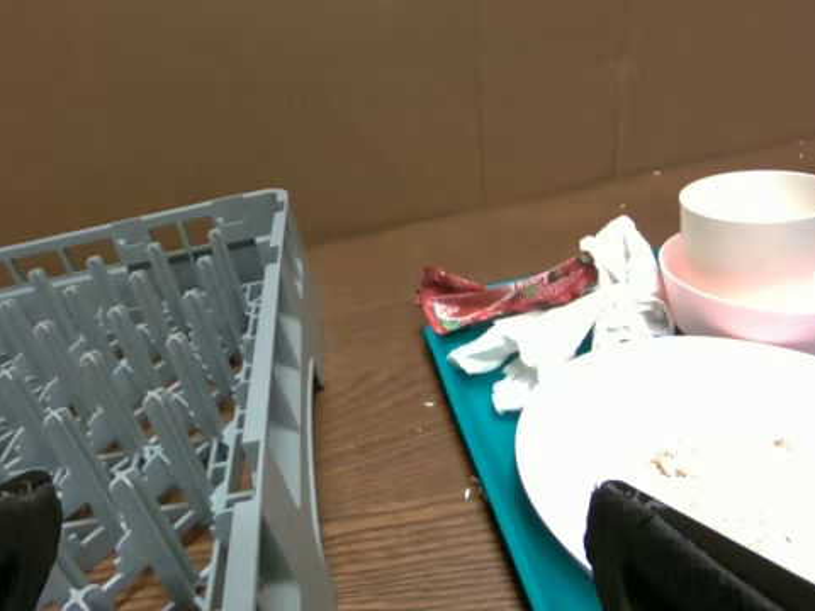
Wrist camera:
After a horizontal flip of this photo, the red wrapper would be on which side of the gripper: right or left?
Answer: left
In standard image coordinates, is the x value of the white bowl near (759, 201) less than half the image width?
Answer: no
